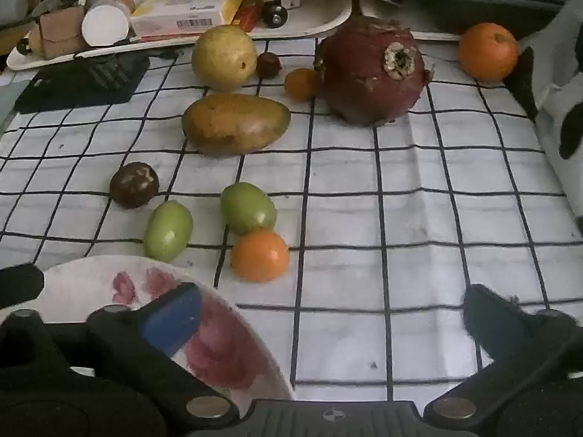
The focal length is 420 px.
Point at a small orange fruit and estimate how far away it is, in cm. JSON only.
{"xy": [259, 255], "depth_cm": 21.1}
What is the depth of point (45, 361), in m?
0.058
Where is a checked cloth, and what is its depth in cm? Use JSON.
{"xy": [394, 221], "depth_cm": 24.4}
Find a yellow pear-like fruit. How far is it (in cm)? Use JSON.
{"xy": [222, 56], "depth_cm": 29.9}
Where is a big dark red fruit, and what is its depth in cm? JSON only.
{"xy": [371, 71], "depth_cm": 25.7}
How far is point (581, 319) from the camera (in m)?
0.196
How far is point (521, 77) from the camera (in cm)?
31.8
